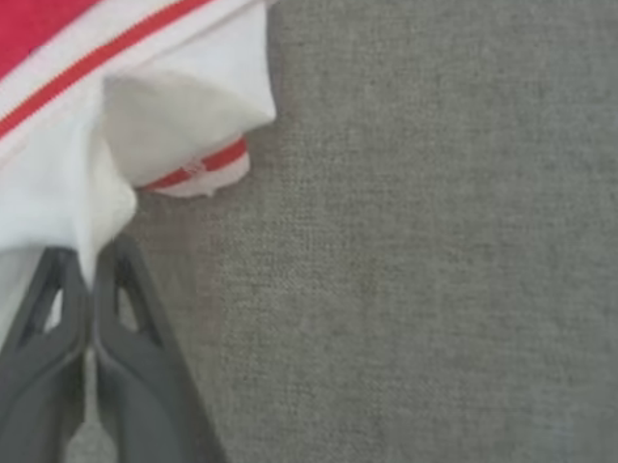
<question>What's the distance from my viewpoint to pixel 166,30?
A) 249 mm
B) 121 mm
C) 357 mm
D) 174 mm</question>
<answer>B)</answer>
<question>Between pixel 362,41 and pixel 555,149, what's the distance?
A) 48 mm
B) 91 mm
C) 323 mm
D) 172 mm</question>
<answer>A)</answer>
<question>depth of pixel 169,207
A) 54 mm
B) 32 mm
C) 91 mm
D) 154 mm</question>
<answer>D)</answer>
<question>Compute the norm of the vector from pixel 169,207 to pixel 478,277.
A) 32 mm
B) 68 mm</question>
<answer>B)</answer>
